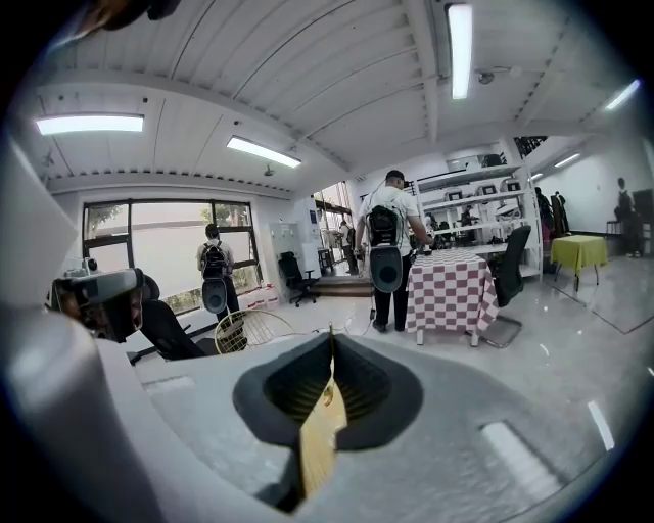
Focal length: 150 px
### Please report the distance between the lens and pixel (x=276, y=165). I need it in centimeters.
Approximately 298 cm.

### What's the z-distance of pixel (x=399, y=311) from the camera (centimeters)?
Approximately 159 cm.

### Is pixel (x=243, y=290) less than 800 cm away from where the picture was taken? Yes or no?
yes

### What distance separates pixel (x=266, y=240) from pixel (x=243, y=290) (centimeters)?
About 143 cm.

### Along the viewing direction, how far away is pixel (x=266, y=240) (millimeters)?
Roughly 3641 mm from the viewpoint.

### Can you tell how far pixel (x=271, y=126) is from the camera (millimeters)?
Approximately 1606 mm.

